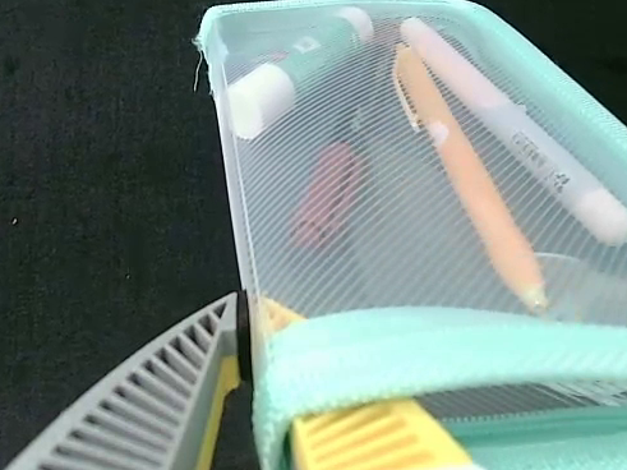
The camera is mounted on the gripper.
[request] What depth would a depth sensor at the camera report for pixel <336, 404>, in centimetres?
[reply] 9.0 cm, roughly.
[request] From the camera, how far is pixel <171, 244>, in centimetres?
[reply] I'd estimate 25.5 cm.
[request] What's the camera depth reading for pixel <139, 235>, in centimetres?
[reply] 25.5 cm or so.
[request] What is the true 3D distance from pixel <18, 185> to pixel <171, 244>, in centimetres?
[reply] ~7.6 cm
